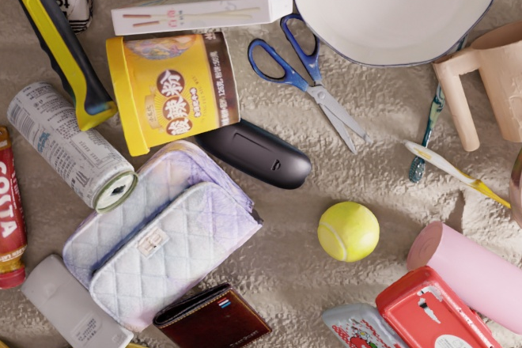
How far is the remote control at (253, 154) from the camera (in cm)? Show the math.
Opposite edges: (203, 133), (301, 185)
Physical span parallel to the image plane ≈ 12.0 cm
Apparent span = √((301 − 203)² + (185 − 133)²) = 111 px
Focal length ≈ 730 px
Depth = focal length × physical span ÷ apparent span = 730 × 12.0 ÷ 111 = 78.9 cm
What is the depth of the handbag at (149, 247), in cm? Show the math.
Opposite edges: (94, 301), (227, 174)
Physical span parallel to the image plane ≈ 19.8 cm
Apparent span = √((227 − 94)² + (301 − 174)²) = 184 px
Depth = focal length × physical span ÷ apparent span = 730 × 19.8 ÷ 184 = 78.6 cm
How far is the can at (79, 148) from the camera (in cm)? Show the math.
Opposite edges: (17, 93), (124, 199)
Physical span parallel to the image plane ≈ 15.3 cm
Apparent span = √((124 − 17)² + (199 − 93)²) = 151 px
Depth = focal length × physical span ÷ apparent span = 730 × 15.3 ÷ 151 = 74.0 cm
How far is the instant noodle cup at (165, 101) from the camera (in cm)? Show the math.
Opposite edges: (117, 36), (144, 155)
Physical span parallel to the image plane ≈ 12.1 cm
Apparent span = √((144 − 117)² + (155 − 36)²) = 122 px
Depth = focal length × physical span ÷ apparent span = 730 × 12.1 ÷ 122 = 72.4 cm
